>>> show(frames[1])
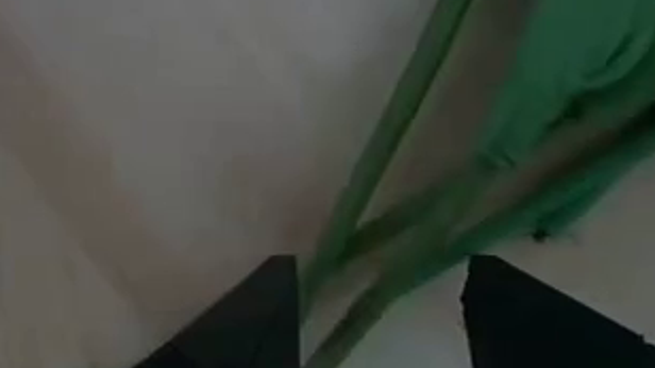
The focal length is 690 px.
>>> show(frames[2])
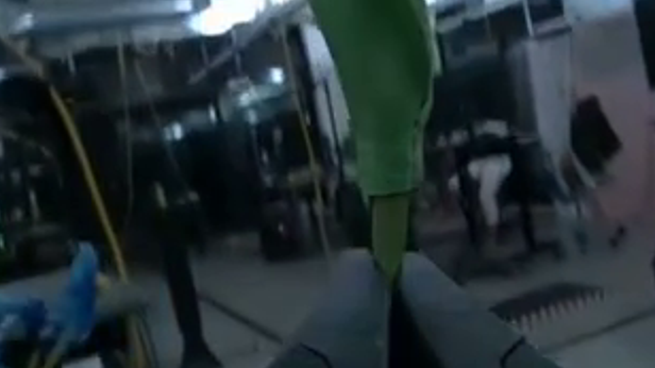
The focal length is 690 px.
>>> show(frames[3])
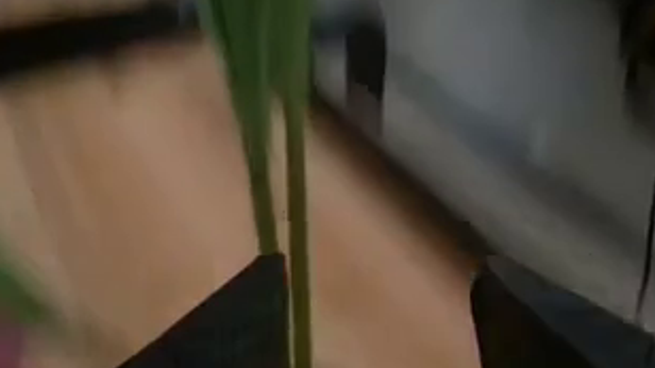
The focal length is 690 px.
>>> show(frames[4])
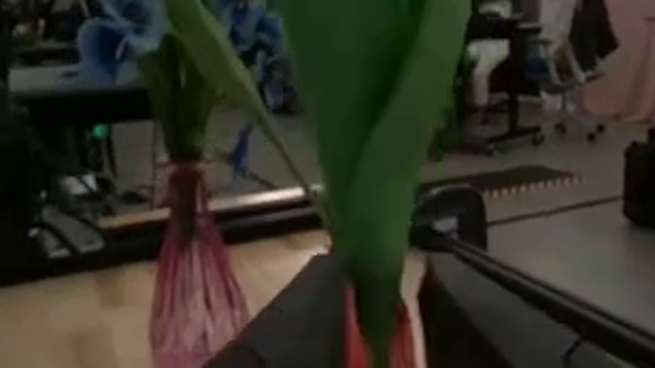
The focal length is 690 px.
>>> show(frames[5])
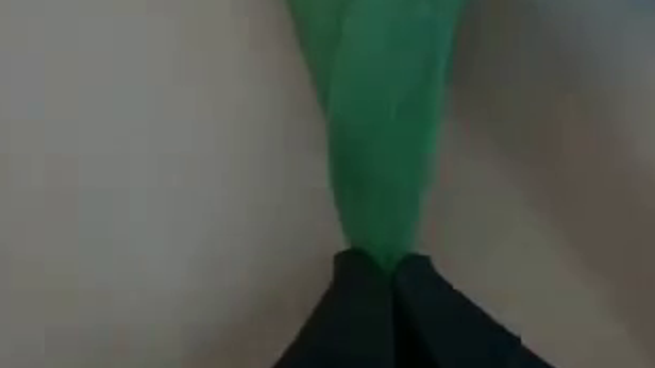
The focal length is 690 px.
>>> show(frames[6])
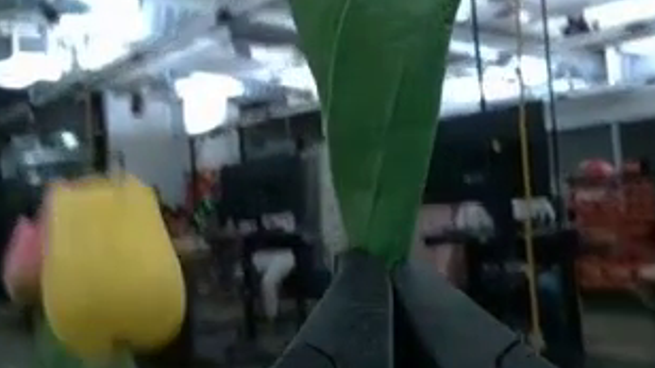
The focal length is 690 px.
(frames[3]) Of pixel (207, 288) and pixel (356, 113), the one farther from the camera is pixel (356, 113).
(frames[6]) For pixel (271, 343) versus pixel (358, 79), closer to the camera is pixel (358, 79).
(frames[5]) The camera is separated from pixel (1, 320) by 122 mm.
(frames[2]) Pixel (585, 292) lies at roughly 3693 mm from the camera.
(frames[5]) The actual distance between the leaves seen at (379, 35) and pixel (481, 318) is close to 55 mm.
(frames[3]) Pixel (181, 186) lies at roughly 393 mm from the camera.
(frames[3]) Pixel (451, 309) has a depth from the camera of 331 mm.
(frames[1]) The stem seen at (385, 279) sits 122 mm from the camera.
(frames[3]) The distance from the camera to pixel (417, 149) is 404 mm.
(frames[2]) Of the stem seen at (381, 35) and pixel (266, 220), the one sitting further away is pixel (266, 220).
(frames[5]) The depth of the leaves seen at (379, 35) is 117 mm.
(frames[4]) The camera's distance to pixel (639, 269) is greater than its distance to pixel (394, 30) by 2506 mm.
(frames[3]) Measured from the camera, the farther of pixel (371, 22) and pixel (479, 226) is pixel (371, 22).
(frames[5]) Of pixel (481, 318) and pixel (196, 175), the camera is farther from pixel (196, 175).
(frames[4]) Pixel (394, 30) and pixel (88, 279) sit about 575 mm from each other.
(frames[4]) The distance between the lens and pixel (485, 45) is 4787 mm.
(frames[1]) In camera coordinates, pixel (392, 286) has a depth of 122 mm.
